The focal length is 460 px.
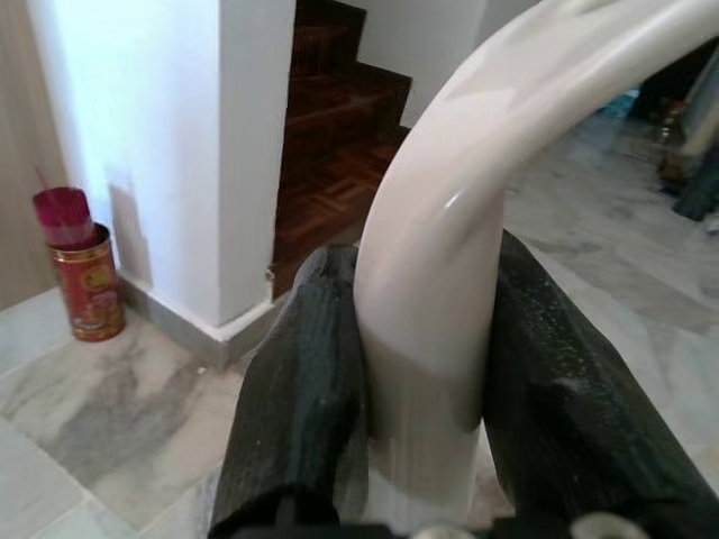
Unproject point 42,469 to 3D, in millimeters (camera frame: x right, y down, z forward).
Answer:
(-525, 340, 748)

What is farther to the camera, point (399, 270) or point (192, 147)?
point (192, 147)

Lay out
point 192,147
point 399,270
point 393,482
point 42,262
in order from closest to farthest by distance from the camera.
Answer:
point 399,270, point 393,482, point 192,147, point 42,262

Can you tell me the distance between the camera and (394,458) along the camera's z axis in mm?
78

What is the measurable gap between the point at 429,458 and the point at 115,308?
100.6 cm

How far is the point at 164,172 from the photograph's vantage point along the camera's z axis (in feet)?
2.62

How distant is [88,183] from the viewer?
935 millimetres

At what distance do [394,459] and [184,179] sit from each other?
0.79 m

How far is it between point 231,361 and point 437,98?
0.95 m

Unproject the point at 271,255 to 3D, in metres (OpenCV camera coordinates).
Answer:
(-0.184, -0.018, 0.936)

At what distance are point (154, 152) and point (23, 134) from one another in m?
0.30

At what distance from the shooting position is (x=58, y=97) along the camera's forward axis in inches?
33.93

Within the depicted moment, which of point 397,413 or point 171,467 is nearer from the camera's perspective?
point 397,413

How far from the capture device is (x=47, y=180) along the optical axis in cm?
93.2

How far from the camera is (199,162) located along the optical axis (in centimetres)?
74.7

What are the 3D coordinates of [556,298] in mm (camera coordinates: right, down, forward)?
(28, 5, 66)

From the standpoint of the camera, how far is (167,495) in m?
0.75

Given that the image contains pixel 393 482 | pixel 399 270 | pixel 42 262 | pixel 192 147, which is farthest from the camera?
pixel 42 262

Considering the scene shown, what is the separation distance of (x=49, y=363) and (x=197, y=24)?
702 mm

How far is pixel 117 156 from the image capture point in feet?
2.78

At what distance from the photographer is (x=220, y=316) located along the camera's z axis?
2.918ft

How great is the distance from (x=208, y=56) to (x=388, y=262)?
0.69m

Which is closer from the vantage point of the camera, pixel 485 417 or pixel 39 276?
pixel 485 417
